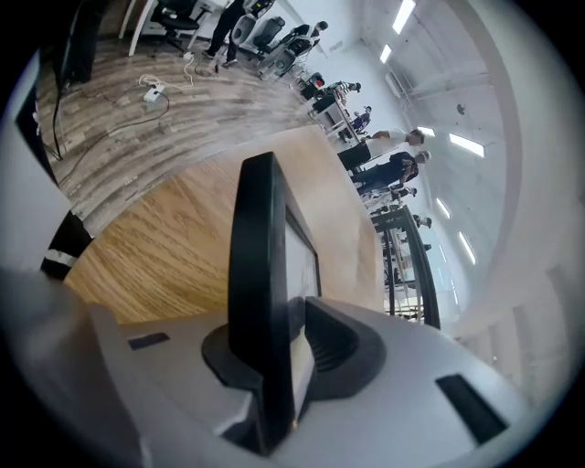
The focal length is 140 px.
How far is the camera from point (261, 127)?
1.499 m

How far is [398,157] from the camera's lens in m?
1.742

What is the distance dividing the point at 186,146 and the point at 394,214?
183.4cm

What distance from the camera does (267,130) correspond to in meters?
1.571

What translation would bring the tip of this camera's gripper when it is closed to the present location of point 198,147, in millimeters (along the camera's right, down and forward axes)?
(-753, -713, 762)

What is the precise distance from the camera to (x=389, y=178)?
6.327 ft

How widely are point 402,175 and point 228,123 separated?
2463 millimetres

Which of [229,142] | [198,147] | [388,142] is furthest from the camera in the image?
[388,142]

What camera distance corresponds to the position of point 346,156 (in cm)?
203.6

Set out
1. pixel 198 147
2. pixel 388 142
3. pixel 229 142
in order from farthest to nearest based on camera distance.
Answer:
pixel 388 142, pixel 229 142, pixel 198 147

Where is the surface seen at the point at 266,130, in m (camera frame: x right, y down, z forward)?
(-0.365, -1.314, 1.555)

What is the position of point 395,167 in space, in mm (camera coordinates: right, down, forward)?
(1601, -995, 1785)

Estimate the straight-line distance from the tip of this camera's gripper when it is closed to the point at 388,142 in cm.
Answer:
237.7

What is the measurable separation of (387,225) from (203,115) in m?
1.954

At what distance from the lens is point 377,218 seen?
118.7 centimetres

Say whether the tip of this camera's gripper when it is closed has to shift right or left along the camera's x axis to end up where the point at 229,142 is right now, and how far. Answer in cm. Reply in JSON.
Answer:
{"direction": "left", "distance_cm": 60.4}

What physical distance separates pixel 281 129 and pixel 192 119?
4.474 ft

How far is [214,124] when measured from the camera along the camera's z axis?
99.6 centimetres

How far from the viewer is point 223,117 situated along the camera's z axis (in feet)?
3.559

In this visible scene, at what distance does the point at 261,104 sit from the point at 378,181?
2.255 m

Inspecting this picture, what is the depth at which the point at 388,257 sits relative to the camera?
0.907 meters

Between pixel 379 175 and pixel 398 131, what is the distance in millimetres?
779

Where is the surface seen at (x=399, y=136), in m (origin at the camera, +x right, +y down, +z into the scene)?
(1.483, -1.319, 1.424)

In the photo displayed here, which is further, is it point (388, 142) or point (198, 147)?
point (388, 142)
